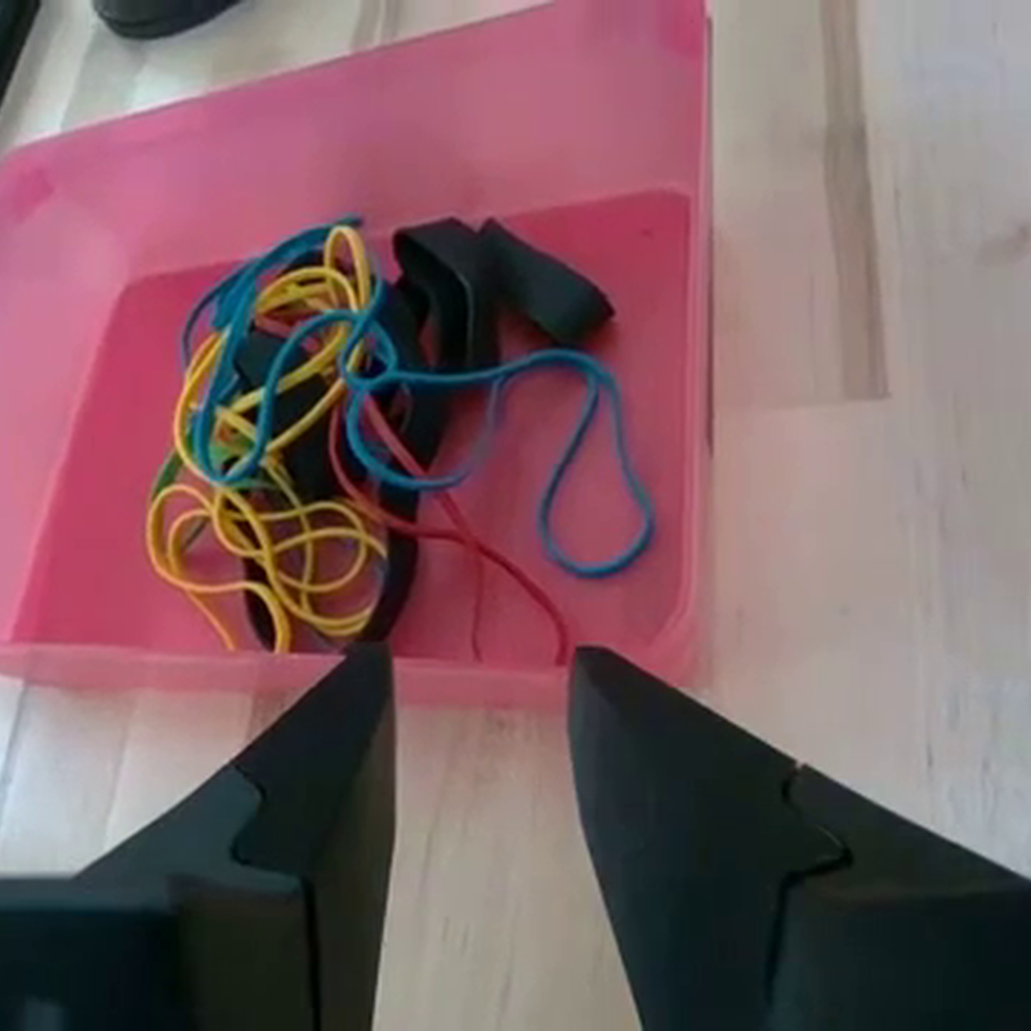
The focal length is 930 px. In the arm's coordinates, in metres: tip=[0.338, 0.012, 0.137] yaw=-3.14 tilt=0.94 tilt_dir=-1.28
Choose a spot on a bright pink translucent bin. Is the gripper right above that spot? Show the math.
Bright pink translucent bin: at (21, 431)
Spot straight below the gripper: (652, 877)
Offset right in the picture ~ -0.202 m
Offset up in the picture ~ 0.164 m
Picture right, in the arm's axes = (cos(yaw), sin(yaw)) = (cos(-3.14), sin(-3.14)) = (-1.000, -0.002)
Picture up, in the arm's axes = (-sin(yaw), cos(yaw)) = (0.002, -1.000)
Move = offset right * picture right + offset up * picture up = -0.202 * (-1.000, -0.002) + 0.164 * (0.002, -1.000) = (0.202, -0.164) m
Target = tip + move = (0.338, 0.012) + (0.202, -0.164) = (0.540, -0.152) m
Distance to move = sqrt(0.202**2 + (-0.164)**2) = 0.260 m
Lined up (within 0.02 m)? 0.260 >= 0.02, so no
